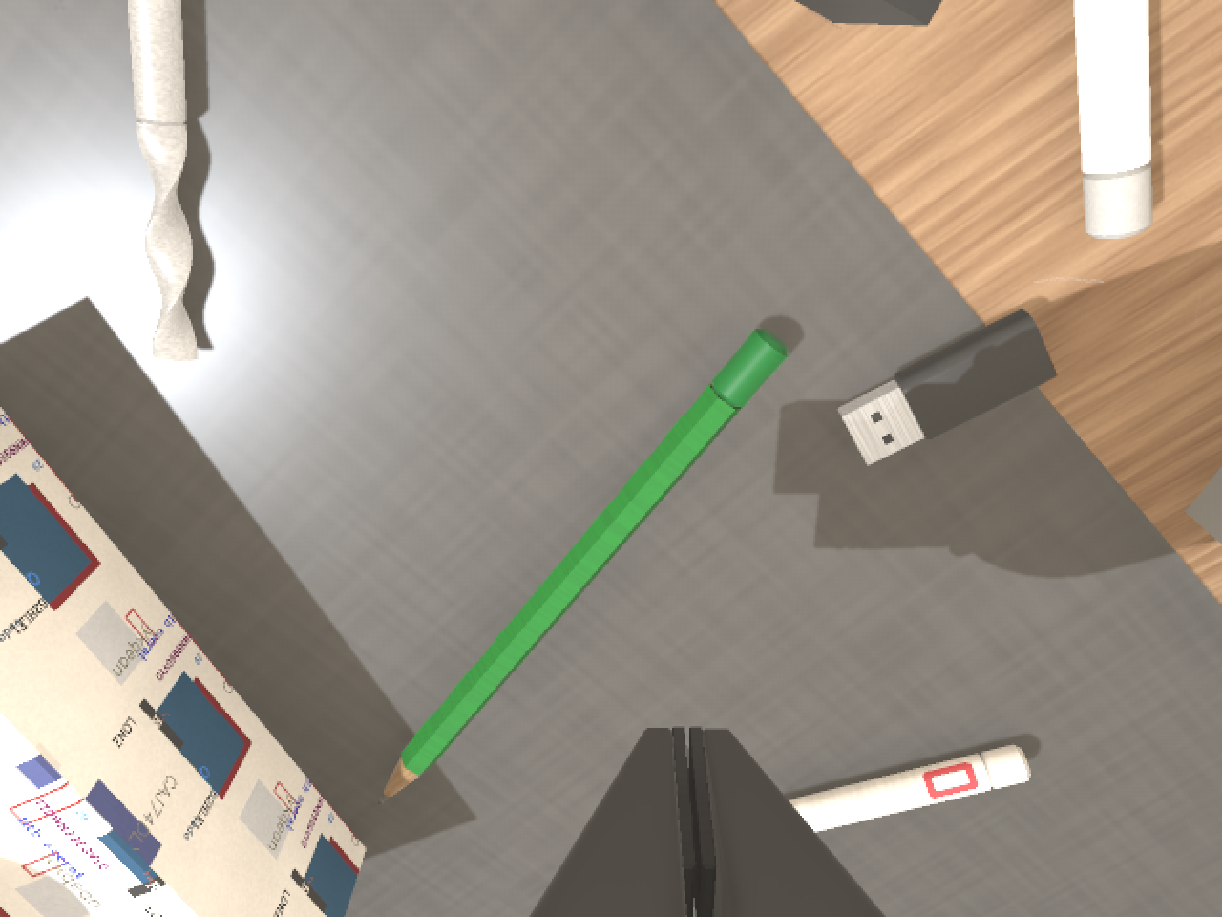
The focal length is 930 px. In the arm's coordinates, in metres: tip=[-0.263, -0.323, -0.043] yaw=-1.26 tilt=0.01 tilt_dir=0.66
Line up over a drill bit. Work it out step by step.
Drill bit: pixel (163, 163)
Spot straight below the gripper: (671, 574)
Gap right in the image ≈ -0.089 m
Gap up in the image ≈ 0.085 m
Image right, in the arm's axes = (cos(yaw), sin(yaw)) = (cos(-1.26), sin(-1.26)) = (0.306, -0.952)
Image up, in the arm's axes = (-sin(yaw), cos(yaw)) = (0.952, 0.306)
Move = gap right · image right + gap up · image up = -0.089 · (0.306, -0.952) + 0.085 · (0.952, 0.306) = (0.054, 0.111) m
Target = tip + move = (-0.263, -0.323) + (0.054, 0.111) = (-0.209, -0.212) m
Length of the move = √(0.054² + 0.111²) = 0.123 m
Lined up before moving (within 0.02 m)? 0.123 ≥ 0.02, so no
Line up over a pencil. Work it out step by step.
Pencil: pixel (594, 549)
Spot straight below the gripper: (671, 574)
Gap right in the image ≈ -0.017 m
Gap up in the image ≈ 0.011 m
Image right, in the arm's axes = (cos(yaw), sin(yaw)) = (cos(-1.26), sin(-1.26)) = (0.306, -0.952)
Image up, in the arm's axes = (-sin(yaw), cos(yaw)) = (0.952, 0.306)
Move = gap right · image right + gap up · image up = -0.017 · (0.306, -0.952) + 0.011 · (0.952, 0.306) = (0.005, 0.020) m
Target = tip + move = (-0.263, -0.323) + (0.005, 0.020) = (-0.258, -0.303) m
Length of the move = √(0.005² + 0.020²) = 0.021 m
Lined up before moving (within 0.02 m)? 0.021 ≥ 0.02, so no
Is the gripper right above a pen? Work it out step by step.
Pen: pixel (913, 788)
Spot straight below the gripper: (671, 574)
Gap right in the image ≈ 0.057 m
Gap up in the image ≈ -0.053 m
Image right, in the arm's axes = (cos(yaw), sin(yaw)) = (cos(-1.26), sin(-1.26)) = (0.306, -0.952)
Image up, in the arm's axes = (-sin(yaw), cos(yaw)) = (0.952, 0.306)
Move = gap right · image right + gap up · image up = 0.057 · (0.306, -0.952) + (-0.053) · (0.952, 0.306) = (-0.033, -0.070) m
Target = tip + move = (-0.263, -0.323) + (-0.033, -0.070) = (-0.296, -0.393) m
Length of the move = √((-0.033)² + (-0.070)²) = 0.077 m
Lined up (within 0.02 m)? 0.077 ≥ 0.02, so no
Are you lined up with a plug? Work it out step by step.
Plug: pixel (949, 386)
Spot straight below the gripper: (671, 574)
Gap right in the image ≈ 0.049 m
Gap up in the image ≈ 0.045 m
Image right, in the arm's axes = (cos(yaw), sin(yaw)) = (cos(-1.26), sin(-1.26)) = (0.306, -0.952)
Image up, in the arm's axes = (-sin(yaw), cos(yaw)) = (0.952, 0.306)
Move = gap right · image right + gap up · image up = 0.049 · (0.306, -0.952) + 0.045 · (0.952, 0.306) = (0.058, -0.033) m
Target = tip + move = (-0.263, -0.323) + (0.058, -0.033) = (-0.205, -0.356) m
Length of the move = √(0.058² + (-0.033)²) = 0.067 m
Lined up (within 0.02 m)? 0.067 ≥ 0.02, so no
